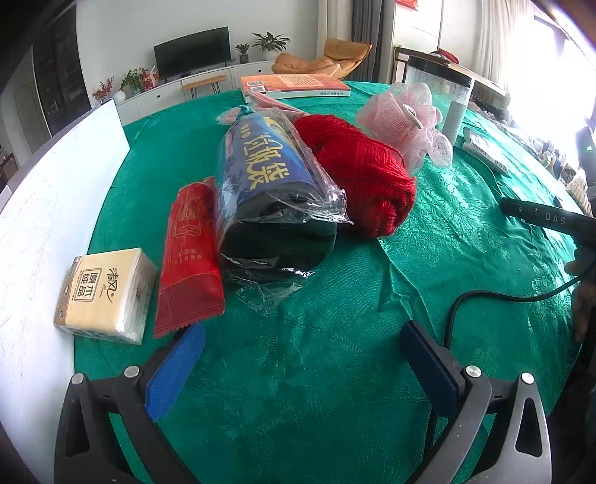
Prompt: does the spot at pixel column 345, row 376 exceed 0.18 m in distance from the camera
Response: No.

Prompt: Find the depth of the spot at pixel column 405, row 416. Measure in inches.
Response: 3.2 in.

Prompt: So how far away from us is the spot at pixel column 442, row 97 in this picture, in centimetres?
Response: 16.7 cm.

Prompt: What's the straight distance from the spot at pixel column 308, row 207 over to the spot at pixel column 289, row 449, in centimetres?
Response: 10.8 cm.

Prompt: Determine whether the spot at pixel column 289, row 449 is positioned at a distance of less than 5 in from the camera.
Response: Yes.

